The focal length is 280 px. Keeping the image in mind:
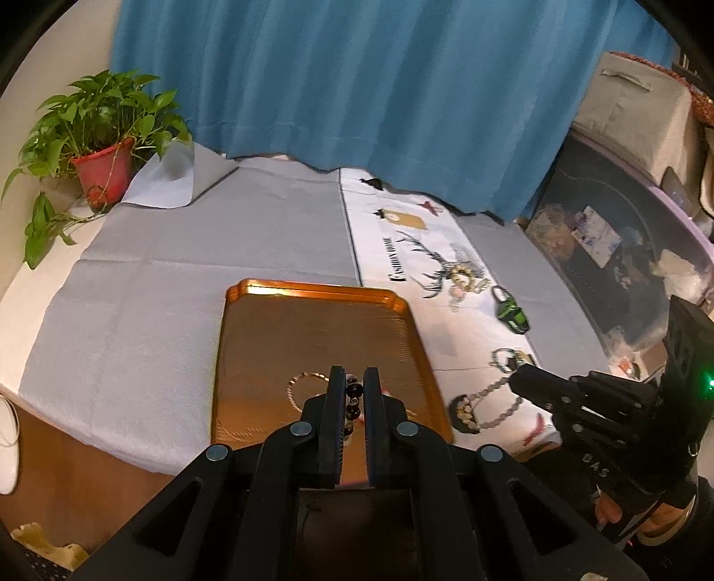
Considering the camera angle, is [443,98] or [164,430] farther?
[443,98]

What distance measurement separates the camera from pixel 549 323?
1.647ft

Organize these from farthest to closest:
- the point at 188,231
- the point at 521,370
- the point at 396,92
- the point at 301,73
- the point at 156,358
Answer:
the point at 396,92 > the point at 301,73 > the point at 188,231 > the point at 156,358 > the point at 521,370

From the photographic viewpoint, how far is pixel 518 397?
1.138 ft

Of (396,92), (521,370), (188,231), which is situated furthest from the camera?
(396,92)

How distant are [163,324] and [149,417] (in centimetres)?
12.0

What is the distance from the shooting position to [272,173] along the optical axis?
600 mm

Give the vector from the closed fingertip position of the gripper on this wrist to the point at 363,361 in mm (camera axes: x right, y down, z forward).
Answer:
(11, 35, 196)

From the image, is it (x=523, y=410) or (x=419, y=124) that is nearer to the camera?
(x=523, y=410)

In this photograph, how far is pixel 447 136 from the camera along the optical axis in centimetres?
56.6

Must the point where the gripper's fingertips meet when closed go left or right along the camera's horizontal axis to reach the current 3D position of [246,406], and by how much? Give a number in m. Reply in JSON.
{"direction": "left", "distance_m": 0.111}

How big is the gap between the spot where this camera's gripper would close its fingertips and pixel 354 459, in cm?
16.6

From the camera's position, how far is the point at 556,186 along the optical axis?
65.9 cm

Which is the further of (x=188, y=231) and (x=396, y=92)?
(x=396, y=92)

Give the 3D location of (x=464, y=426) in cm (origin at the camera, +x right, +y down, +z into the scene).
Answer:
(13.5, 15.2, 29.7)

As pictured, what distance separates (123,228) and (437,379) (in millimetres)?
580

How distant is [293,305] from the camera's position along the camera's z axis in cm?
35.4

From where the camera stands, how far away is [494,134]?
52.7 centimetres

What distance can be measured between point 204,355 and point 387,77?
2.254 feet

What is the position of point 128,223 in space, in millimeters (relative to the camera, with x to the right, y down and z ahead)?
(-423, -149, 367)

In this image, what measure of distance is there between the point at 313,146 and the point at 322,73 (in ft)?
0.63

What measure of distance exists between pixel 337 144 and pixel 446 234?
0.34m

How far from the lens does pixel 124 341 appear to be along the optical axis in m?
0.24

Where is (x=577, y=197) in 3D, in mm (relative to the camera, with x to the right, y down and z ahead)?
(663, -315, 573)

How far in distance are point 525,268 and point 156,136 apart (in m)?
0.91

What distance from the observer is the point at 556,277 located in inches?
25.79

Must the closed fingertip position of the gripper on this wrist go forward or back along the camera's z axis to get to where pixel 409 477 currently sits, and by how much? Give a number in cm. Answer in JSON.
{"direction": "back", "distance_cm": 7.0}
